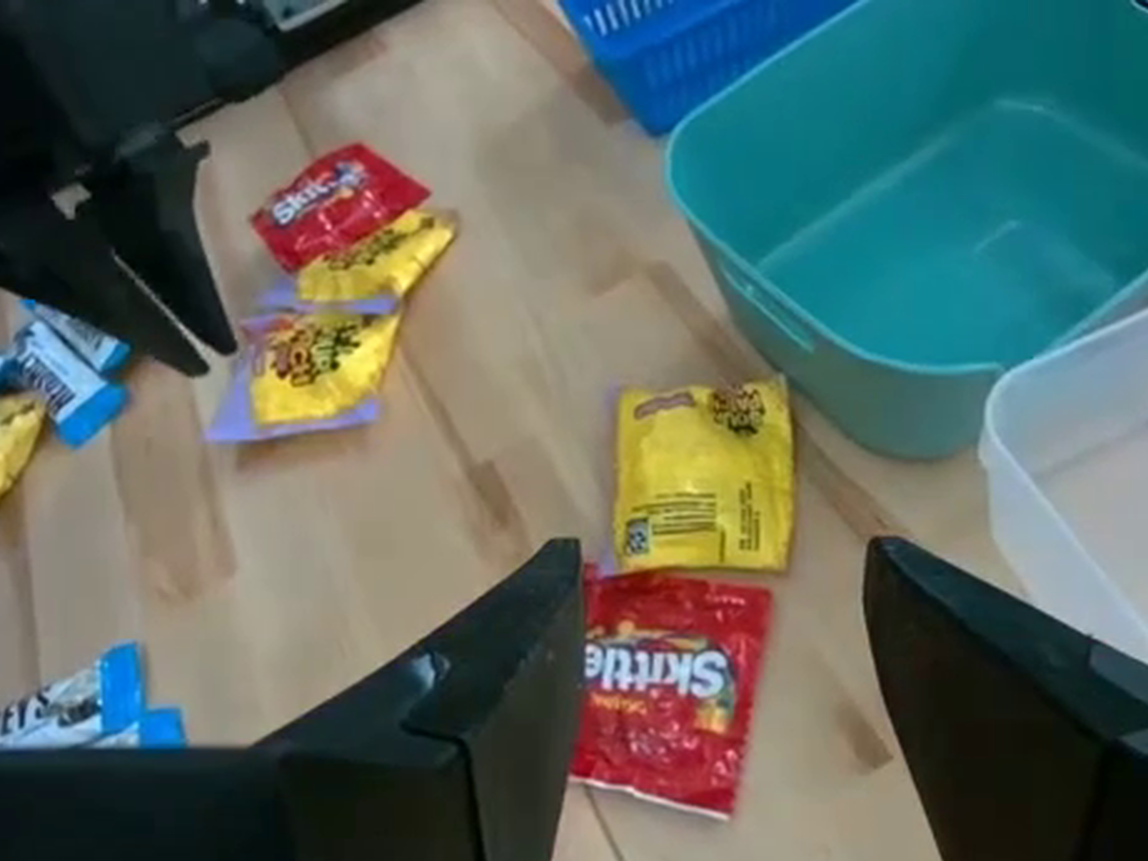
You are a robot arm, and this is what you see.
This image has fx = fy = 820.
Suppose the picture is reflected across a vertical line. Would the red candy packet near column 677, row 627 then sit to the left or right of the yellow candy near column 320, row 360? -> left
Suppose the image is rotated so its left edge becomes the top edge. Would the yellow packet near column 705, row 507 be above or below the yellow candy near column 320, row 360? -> below
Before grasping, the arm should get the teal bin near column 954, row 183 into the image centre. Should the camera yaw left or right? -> right
